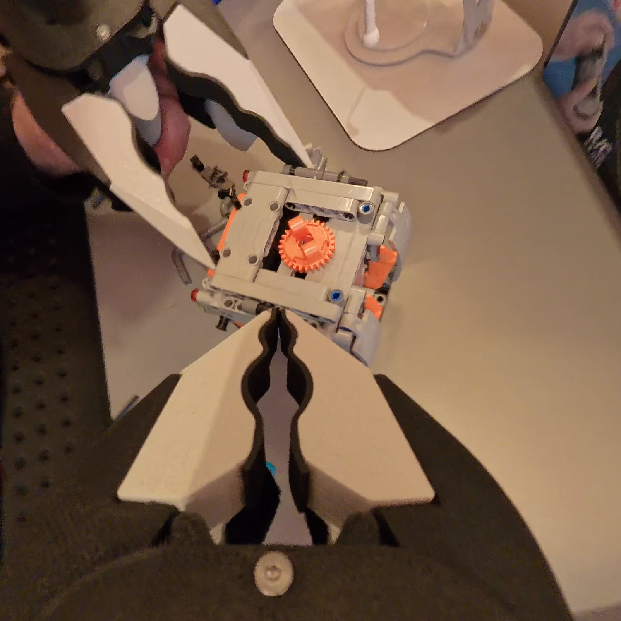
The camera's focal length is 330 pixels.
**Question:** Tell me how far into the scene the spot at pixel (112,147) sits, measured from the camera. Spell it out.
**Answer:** One hundred sixty-three millimetres.

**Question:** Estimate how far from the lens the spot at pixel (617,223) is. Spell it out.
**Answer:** Two hundred sixty-six millimetres.

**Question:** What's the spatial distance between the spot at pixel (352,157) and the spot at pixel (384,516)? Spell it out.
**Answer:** Three hundred seven millimetres.

